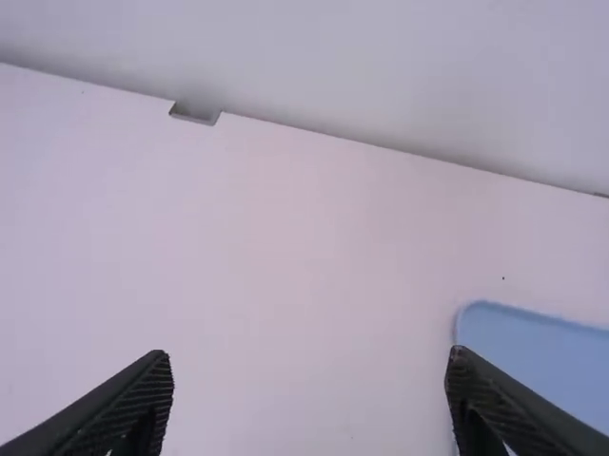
Question: Say how far the spot at pixel (x=476, y=32) is from the spot at pixel (x=145, y=56). (in centimeters) Tell me briefly.
Answer: Straight line: 40.5 cm.

Question: How far away does the spot at pixel (x=480, y=292) sit from the point where this was shot (centimeters)? Tell me briefly.
Answer: About 39.3 cm from the camera.

Question: Looking at this photo, is the spot at pixel (x=476, y=32) farther from the camera than the spot at pixel (x=281, y=422)? (Y/N)
Answer: Y

Question: is the spot at pixel (x=581, y=315) further away than 20 cm from cam
(Y/N)
Answer: Y

Question: Depth difference? the spot at pixel (x=18, y=118) vs. the spot at pixel (x=363, y=400). (in centimeters) Tell me briefly.
Answer: 14.0 cm behind.

Question: What is the depth value of the spot at pixel (x=145, y=56) (centimeters)? Tell me briefly.
Answer: Approximately 49.1 cm.

Question: Distance between the spot at pixel (x=480, y=292) and the spot at pixel (x=281, y=422) please
(in centimeters) Tell me briefly.
Answer: Around 24.1 cm.

